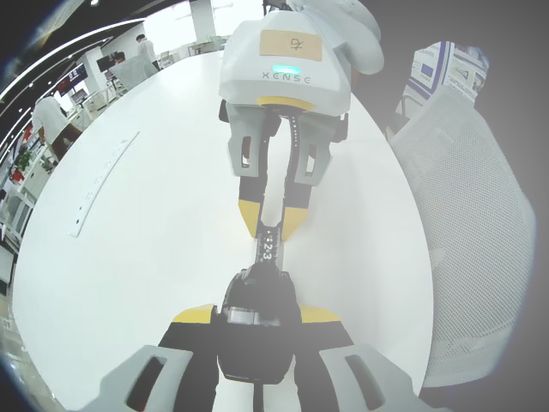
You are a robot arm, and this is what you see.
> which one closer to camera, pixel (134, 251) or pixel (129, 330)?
pixel (129, 330)
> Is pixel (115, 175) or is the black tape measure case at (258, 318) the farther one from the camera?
pixel (115, 175)
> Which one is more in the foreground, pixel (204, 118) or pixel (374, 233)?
pixel (374, 233)
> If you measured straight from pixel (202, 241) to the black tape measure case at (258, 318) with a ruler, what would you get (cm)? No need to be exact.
14 cm
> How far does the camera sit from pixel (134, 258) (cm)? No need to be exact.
19 cm
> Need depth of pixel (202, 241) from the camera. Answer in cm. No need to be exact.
20 cm
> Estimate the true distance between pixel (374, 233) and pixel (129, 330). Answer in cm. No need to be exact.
32 cm
